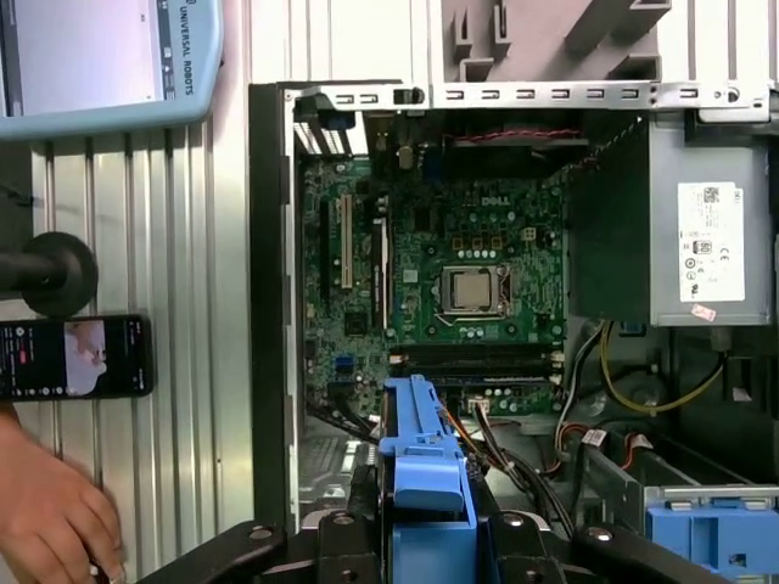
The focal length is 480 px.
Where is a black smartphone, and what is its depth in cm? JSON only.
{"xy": [93, 358], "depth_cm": 46.1}
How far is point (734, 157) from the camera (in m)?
0.311
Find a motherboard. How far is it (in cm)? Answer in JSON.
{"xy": [433, 276], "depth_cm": 45.2}
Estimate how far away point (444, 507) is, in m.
0.122
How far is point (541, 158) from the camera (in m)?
0.347
